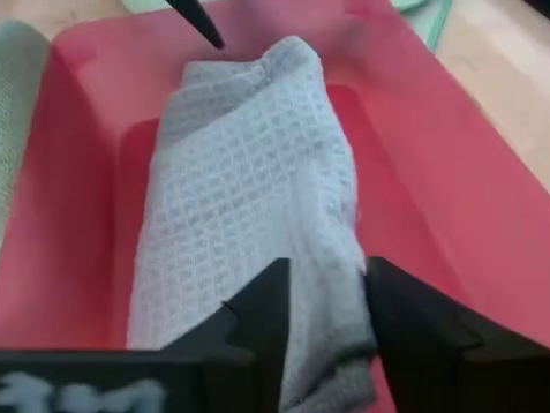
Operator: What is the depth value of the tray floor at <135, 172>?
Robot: around 23.5 cm
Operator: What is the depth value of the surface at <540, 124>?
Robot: around 23.5 cm
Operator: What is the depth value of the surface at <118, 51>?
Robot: around 22.3 cm
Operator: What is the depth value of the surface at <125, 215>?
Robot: around 21.7 cm
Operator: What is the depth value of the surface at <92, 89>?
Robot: around 22.9 cm
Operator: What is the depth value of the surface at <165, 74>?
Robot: around 24.1 cm
